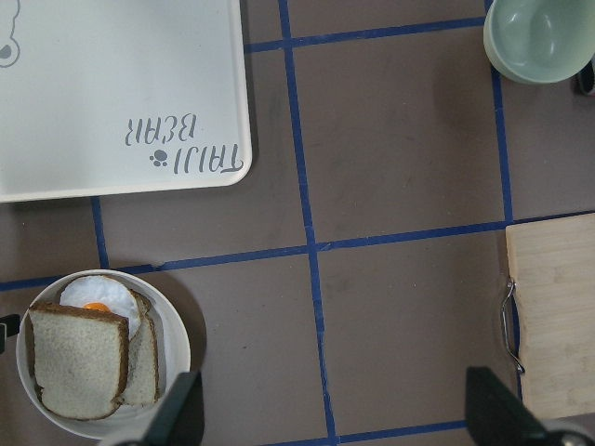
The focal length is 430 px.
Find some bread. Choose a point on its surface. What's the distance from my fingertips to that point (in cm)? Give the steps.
Where the fingertips would meet: pixel (331, 378), depth: about 16.0 cm
Bread: pixel (79, 344), depth: about 47.6 cm
Forward = object depth - fingertip depth = 47.6 - 16.0 = 31.6 cm
Right of the fingertips: about -25.4 cm
Down from the fingertips: about 7.6 cm
Total distance = sqrt(forward^2 + right^2 + down^2) = sqrt(31.6^2 + (-25.4)^2 + 7.6^2) = 41.2 cm
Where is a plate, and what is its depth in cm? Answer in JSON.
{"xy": [170, 330], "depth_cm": 51.4}
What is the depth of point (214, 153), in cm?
50.5
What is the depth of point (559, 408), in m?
0.523
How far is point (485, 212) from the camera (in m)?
0.517
